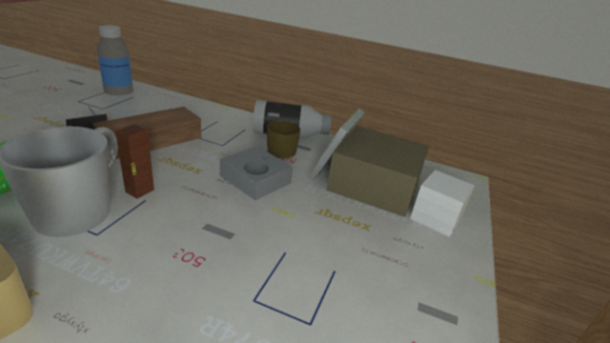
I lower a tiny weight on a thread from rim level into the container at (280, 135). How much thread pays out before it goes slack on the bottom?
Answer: 30 mm
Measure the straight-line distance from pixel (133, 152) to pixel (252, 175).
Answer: 126 mm
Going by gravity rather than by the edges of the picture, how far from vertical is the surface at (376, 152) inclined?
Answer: 90°
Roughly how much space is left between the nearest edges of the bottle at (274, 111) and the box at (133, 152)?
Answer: 182 mm
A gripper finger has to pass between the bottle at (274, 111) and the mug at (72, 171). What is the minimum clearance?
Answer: 191 mm
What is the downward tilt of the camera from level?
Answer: 31°
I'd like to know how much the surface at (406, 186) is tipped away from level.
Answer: 90°
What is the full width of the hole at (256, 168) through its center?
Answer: 30 mm
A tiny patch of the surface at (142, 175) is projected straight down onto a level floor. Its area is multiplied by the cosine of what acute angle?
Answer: 90°
